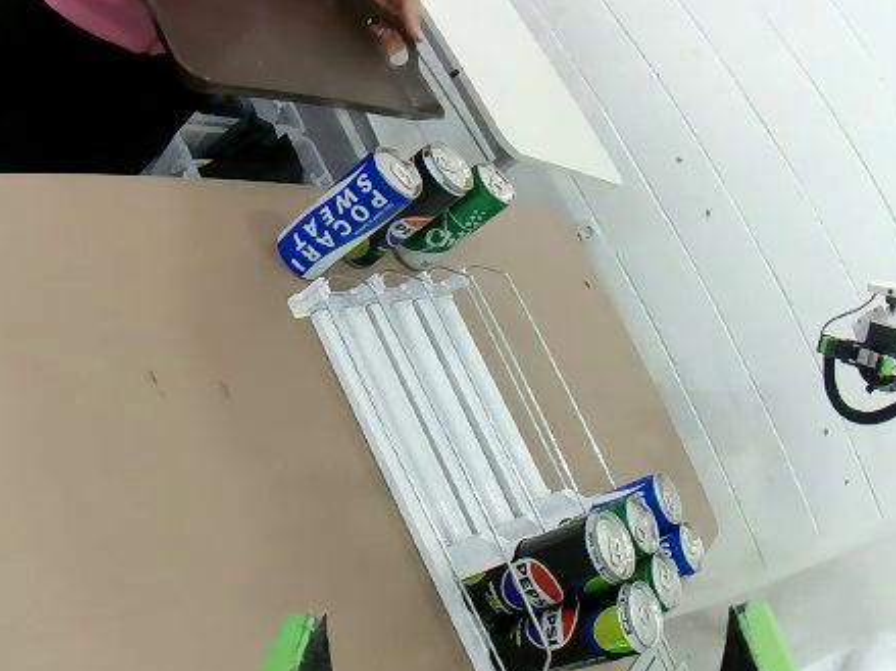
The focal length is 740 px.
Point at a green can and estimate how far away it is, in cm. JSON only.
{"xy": [488, 198], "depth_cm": 68.0}
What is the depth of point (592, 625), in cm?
52.0
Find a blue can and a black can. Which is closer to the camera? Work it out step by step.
Blue can: pixel (384, 182), depth ≈ 55.1 cm
Black can: pixel (448, 174), depth ≈ 61.9 cm
Compare the depths: 55.1 < 61.9
Closer: blue can
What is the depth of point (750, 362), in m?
1.919
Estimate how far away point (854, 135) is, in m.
1.631
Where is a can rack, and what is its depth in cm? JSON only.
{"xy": [470, 490], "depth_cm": 66.1}
